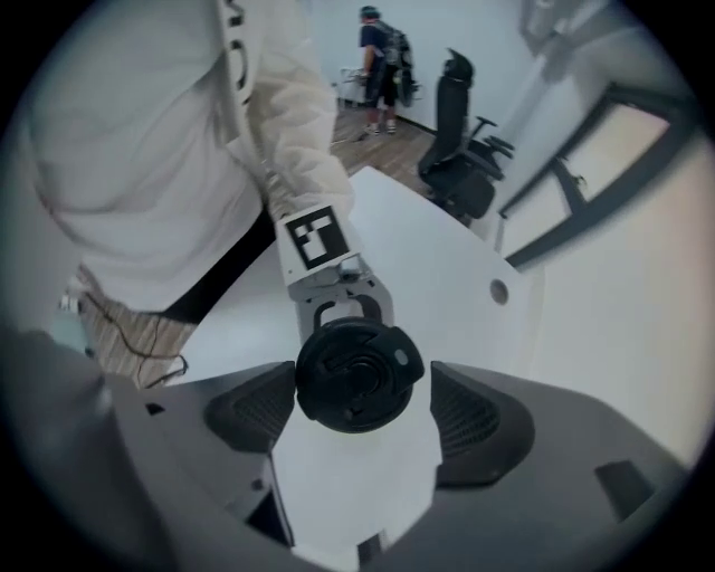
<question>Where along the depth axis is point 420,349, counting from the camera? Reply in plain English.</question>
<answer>12.1 in from the camera.</answer>
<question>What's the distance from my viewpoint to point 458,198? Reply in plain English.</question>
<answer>Estimated at 37.3 in.</answer>
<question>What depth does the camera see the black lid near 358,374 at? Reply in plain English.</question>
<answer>I'd estimate 3.9 in.</answer>
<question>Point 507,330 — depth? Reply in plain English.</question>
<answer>The camera is 13.1 in from point 507,330.</answer>
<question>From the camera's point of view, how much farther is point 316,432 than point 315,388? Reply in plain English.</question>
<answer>Approximately 5.7 in.</answer>
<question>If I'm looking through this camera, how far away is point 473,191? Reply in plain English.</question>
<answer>The depth is 37.4 in.</answer>
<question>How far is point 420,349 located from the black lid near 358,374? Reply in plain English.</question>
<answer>About 10.0 in apart.</answer>
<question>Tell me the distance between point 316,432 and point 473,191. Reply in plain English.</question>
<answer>roughly 56.3 in</answer>
